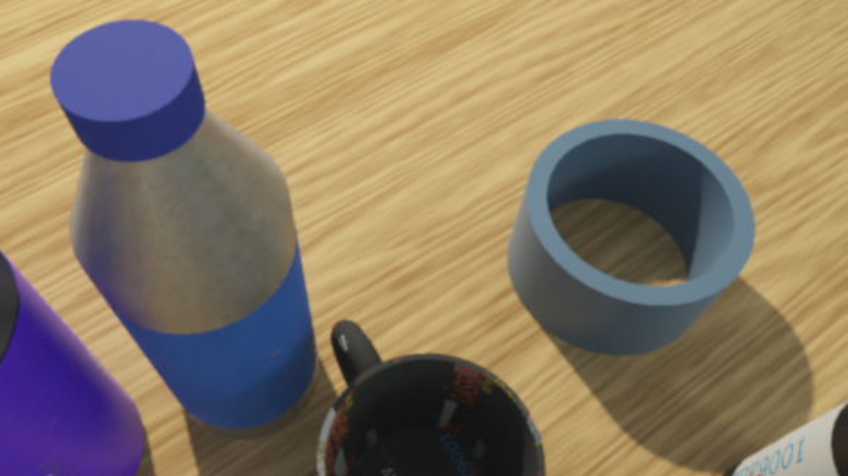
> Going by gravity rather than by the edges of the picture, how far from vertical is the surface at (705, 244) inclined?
0°.
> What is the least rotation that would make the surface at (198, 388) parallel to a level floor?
90°.
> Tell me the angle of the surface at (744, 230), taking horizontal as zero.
0°.
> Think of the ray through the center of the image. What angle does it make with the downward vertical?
33°.
